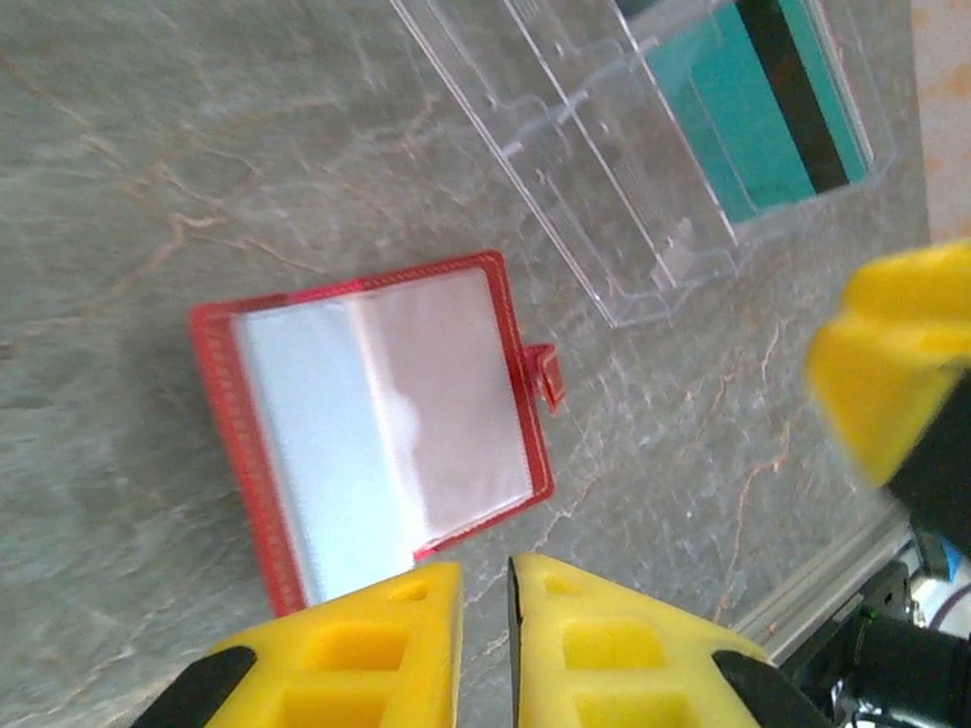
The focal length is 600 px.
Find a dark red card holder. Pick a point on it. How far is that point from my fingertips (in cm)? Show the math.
Where the fingertips would meet: at (485, 586), depth ~ 9.4 cm
Dark red card holder: at (380, 425), depth ~ 20.1 cm
Forward = object depth - fingertip depth = 20.1 - 9.4 = 10.7 cm
Right of the fingertips ~ -3.4 cm
Down from the fingertips ~ -1.5 cm
Total distance = sqrt(forward**2 + right**2 + down**2) = sqrt(10.7**2 + (-3.4)**2 + (-1.5)**2) = 11.3 cm
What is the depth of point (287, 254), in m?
0.19
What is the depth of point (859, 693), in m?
0.41
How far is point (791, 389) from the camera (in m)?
0.39
